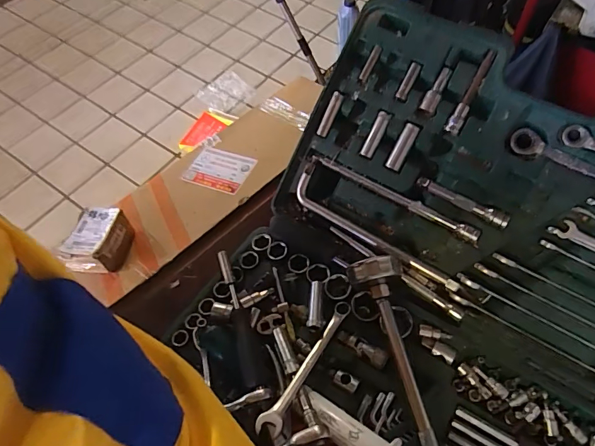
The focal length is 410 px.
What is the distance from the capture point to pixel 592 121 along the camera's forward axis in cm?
45.7

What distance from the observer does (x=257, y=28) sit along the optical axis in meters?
2.366

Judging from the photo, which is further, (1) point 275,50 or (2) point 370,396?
(1) point 275,50

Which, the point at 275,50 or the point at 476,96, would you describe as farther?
the point at 275,50

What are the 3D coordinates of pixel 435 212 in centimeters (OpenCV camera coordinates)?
(18.3, -1.4, 52.5)

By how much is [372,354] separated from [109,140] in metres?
1.967

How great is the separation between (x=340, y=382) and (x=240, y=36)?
232.0 cm

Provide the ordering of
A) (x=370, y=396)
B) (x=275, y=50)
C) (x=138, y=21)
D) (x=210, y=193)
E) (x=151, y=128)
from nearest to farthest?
1. (x=370, y=396)
2. (x=210, y=193)
3. (x=151, y=128)
4. (x=275, y=50)
5. (x=138, y=21)

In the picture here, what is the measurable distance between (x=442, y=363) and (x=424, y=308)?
0.070 meters

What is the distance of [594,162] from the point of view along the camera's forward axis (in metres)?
0.461

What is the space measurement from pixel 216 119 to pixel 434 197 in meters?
1.598

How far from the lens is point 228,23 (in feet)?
8.022

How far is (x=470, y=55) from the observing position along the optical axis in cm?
51.0

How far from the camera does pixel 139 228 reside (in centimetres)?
97.0

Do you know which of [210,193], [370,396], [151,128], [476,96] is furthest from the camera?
[151,128]

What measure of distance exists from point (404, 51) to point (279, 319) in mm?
390

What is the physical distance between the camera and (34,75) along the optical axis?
7.742 ft

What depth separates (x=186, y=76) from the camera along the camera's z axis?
223.6cm

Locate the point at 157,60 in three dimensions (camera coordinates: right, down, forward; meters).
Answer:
(-0.762, -0.898, 2.345)

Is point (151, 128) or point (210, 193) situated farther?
point (151, 128)

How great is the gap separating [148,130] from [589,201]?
6.314ft

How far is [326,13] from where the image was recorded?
2393 millimetres

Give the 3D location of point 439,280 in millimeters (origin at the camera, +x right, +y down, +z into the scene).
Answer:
(184, 75, 511)
